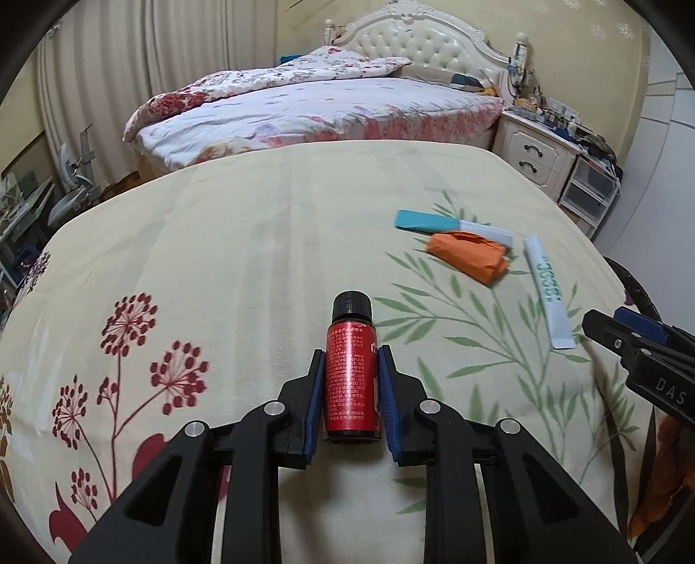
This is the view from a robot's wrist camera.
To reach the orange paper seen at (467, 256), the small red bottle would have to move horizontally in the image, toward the right.
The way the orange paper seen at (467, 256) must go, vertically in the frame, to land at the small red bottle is down.
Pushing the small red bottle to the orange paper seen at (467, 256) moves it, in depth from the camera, farther
